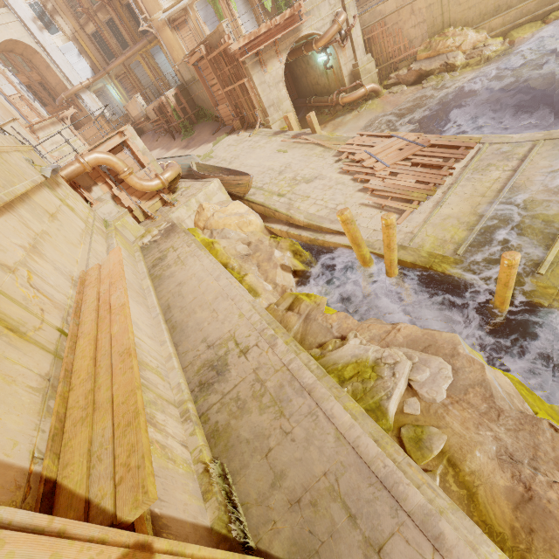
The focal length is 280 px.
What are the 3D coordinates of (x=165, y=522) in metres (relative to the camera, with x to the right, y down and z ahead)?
(-0.93, 1.99, 2.29)

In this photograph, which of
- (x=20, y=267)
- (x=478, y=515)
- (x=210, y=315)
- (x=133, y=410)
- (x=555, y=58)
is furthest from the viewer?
(x=555, y=58)

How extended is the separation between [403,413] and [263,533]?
8.46ft

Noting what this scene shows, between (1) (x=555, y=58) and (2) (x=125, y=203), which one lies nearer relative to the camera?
(2) (x=125, y=203)

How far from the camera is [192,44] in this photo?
2431 centimetres

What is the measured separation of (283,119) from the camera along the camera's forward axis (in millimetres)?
17984

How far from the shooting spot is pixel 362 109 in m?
19.0

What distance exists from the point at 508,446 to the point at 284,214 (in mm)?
9881

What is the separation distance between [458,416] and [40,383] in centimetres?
493

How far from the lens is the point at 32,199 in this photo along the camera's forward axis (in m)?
5.61

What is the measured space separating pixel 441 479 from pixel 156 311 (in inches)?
226

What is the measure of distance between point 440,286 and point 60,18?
43.0 metres

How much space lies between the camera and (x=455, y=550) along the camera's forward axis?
2090mm

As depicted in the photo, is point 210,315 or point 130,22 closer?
point 210,315

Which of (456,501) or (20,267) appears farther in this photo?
(20,267)

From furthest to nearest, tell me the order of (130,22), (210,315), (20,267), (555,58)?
(130,22), (555,58), (210,315), (20,267)

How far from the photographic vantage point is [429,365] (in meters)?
4.55

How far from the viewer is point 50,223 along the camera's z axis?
18.1 ft

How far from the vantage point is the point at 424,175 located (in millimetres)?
10000

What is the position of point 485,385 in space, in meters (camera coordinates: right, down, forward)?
(2.98, 1.54, 4.05)

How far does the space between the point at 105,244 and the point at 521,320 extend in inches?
421

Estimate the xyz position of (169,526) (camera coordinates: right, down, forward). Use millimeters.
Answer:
(-906, 2024, 2293)

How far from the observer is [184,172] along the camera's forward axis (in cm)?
1630
